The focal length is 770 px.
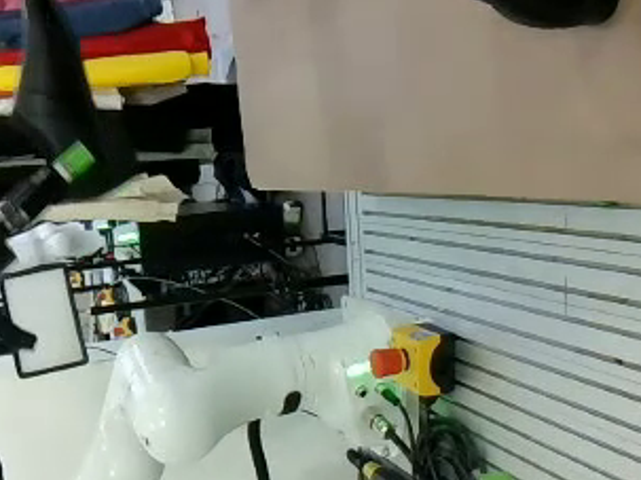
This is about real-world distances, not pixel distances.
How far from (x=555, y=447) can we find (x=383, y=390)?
12.29 inches

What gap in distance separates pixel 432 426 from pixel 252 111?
0.542 m

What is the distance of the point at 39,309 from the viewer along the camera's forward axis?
126.5 centimetres

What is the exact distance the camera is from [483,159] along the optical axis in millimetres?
655

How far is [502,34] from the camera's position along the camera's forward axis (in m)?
0.603

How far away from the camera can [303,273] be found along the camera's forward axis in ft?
11.607

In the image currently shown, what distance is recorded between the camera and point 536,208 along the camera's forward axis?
798 mm

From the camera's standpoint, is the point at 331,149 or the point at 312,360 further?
the point at 312,360

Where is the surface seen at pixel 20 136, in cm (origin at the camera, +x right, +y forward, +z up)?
(-85.8, 208.0, 30.6)

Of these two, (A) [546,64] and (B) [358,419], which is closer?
(A) [546,64]

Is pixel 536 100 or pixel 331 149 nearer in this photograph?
pixel 536 100

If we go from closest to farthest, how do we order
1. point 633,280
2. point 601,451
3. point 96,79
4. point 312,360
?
point 633,280 < point 601,451 < point 312,360 < point 96,79

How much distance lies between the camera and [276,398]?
103.9 cm

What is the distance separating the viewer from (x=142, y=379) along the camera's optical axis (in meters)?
0.985

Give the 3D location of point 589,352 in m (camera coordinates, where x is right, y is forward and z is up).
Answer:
(0.274, 0.744, -0.111)

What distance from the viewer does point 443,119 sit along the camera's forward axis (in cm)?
70.4

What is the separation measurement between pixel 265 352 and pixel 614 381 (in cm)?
50.0

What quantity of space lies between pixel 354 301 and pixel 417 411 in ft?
0.864

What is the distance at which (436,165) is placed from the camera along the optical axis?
0.728 metres

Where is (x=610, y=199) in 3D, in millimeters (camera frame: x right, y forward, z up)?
(206, 519, 30)

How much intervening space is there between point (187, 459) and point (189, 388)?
0.098 m

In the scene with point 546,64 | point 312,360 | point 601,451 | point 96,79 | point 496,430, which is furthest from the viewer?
point 96,79

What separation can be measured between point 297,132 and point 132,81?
125.3 cm
